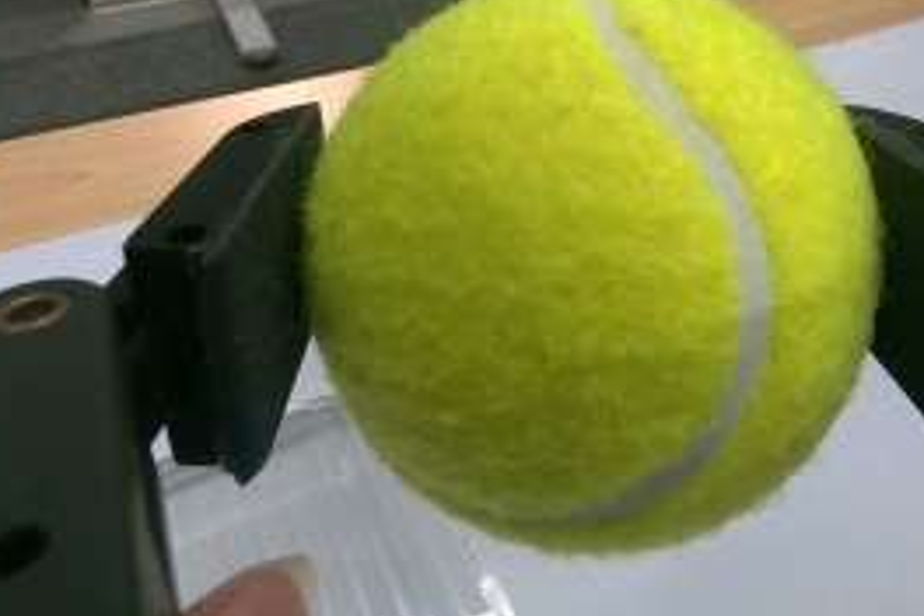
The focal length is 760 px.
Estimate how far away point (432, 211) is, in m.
0.079
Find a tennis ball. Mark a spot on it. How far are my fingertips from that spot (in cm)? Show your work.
Where the fingertips would meet: pixel (562, 191), depth ≈ 10.8 cm
Tennis ball: pixel (593, 211), depth ≈ 7.4 cm
Ahead = object depth − fingertip depth = 7.4 − 10.8 = -3.4 cm
Right of the fingertips ≈ 0.2 cm
Down from the fingertips ≈ 0.3 cm
Total distance = √(ahead² + right² + down²) = √((-3.4)² + 0.2² + 0.3²) = 3.4 cm
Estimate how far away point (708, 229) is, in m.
0.074
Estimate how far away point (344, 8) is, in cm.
174.6
